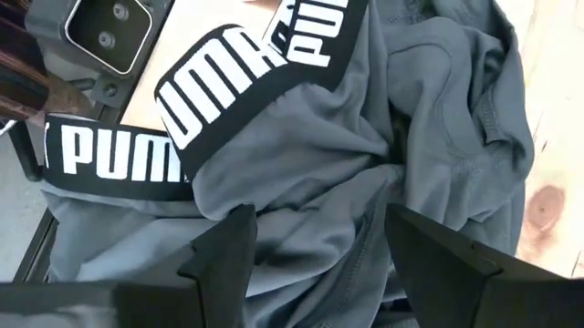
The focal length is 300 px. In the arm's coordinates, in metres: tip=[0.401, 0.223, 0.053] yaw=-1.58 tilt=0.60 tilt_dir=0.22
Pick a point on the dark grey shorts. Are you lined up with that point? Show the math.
Dark grey shorts: pixel (347, 164)
Going straight down, the gripper lands at: (328, 216)
Gap right in the picture ≈ 0.009 m
Gap up in the picture ≈ 0.023 m
Picture right, in the arm's axes = (cos(yaw), sin(yaw)) = (cos(-1.58), sin(-1.58)) = (-0.009, -1.000)
Picture up, in the arm's axes = (-sin(yaw), cos(yaw)) = (1.000, -0.009)
Move = gap right × picture right + gap up × picture up = 0.009 × (-0.009, -1.000) + 0.023 × (1.000, -0.009) = (0.023, -0.009) m
Goal = tip + move = (0.401, 0.223) + (0.023, -0.009) = (0.424, 0.214) m
Distance to move = √(0.023² + (-0.009)²) = 0.025 m
Lined up (within 0.02 m)? 0.025 ≥ 0.02, so no
